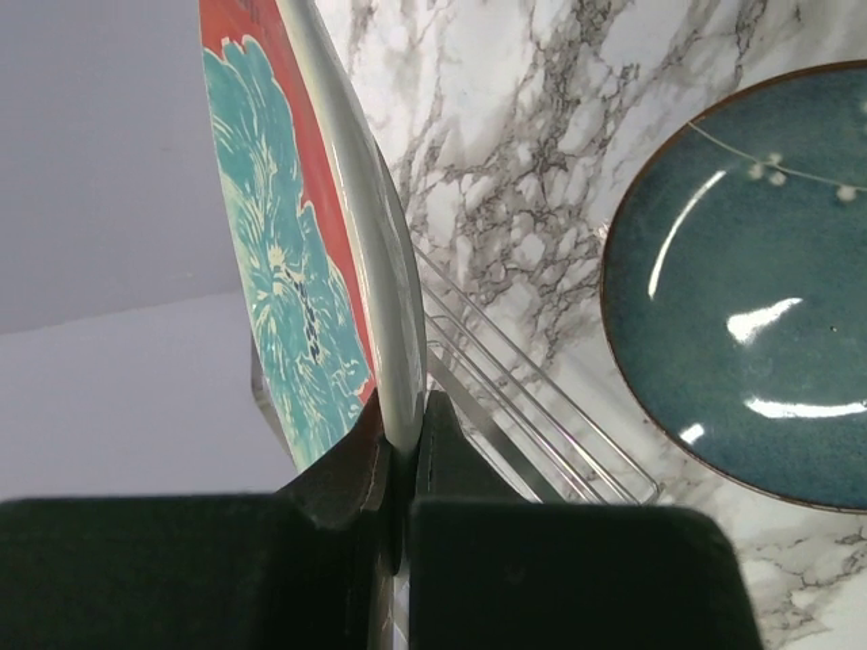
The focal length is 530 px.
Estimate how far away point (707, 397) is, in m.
0.309
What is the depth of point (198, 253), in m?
0.680
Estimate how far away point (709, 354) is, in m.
0.307
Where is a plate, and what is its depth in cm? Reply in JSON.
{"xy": [736, 260], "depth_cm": 28.6}
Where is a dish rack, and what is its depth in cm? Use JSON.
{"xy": [558, 457], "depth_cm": 41.1}
